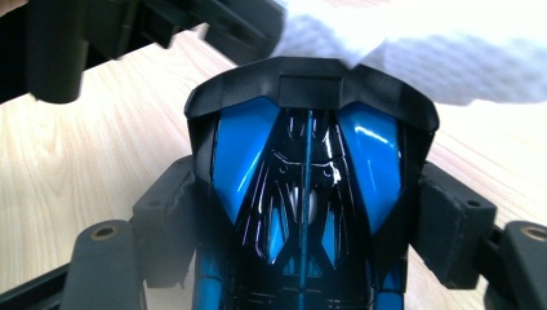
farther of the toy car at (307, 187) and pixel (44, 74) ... pixel (44, 74)
